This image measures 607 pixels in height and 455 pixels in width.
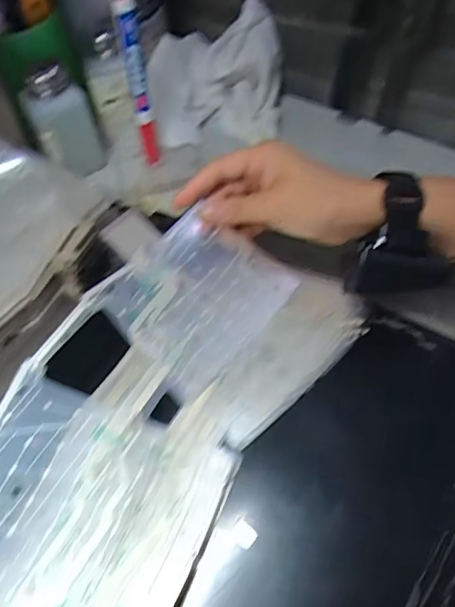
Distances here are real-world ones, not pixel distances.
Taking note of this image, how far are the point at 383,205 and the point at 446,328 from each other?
0.334 ft

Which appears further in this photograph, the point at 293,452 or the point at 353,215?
the point at 353,215

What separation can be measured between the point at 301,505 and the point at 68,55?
1.487 feet

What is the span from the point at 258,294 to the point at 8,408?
7.59 inches

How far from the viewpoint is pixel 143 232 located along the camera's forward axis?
1.184 feet

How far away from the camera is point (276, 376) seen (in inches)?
13.47

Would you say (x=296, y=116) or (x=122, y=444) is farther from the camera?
(x=296, y=116)

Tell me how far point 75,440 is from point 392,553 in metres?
0.202

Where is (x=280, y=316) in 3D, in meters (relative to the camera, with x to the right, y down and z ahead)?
(0.039, 0.011, 0.369)

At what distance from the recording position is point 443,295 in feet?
1.200

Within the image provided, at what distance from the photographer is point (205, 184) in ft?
1.234

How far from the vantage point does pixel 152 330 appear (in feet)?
1.115

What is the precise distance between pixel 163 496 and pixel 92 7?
456 mm

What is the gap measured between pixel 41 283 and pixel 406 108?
1.230 ft

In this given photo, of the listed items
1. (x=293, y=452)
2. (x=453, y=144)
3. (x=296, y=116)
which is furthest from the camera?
(x=296, y=116)

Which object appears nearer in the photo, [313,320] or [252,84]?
[313,320]

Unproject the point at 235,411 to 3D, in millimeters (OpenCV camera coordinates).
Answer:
(5, 75, 330)

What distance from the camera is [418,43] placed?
432mm

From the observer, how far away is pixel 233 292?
1.211ft

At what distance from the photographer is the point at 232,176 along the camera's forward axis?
37.3 cm

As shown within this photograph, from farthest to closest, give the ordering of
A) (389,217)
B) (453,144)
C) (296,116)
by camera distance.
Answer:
(296,116), (453,144), (389,217)

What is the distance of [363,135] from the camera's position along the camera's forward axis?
526 millimetres

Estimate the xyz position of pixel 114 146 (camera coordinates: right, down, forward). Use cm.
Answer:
(-12.1, -16.4, 53.6)
